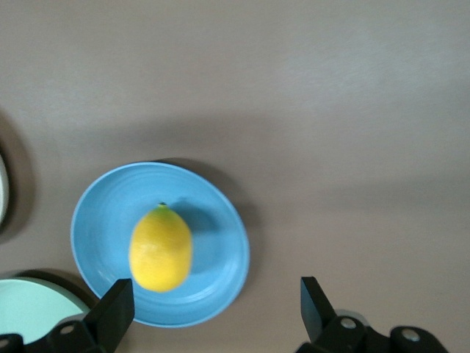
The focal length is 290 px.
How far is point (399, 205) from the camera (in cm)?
29.6
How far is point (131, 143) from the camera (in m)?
0.310
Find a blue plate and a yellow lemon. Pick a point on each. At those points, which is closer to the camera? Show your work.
Blue plate: at (221, 257), depth ≈ 32.2 cm
Yellow lemon: at (161, 248), depth ≈ 26.9 cm
Depths: 26.9 < 32.2
Answer: yellow lemon
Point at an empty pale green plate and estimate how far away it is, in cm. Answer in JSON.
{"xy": [29, 313], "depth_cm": 36.5}
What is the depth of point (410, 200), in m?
0.294
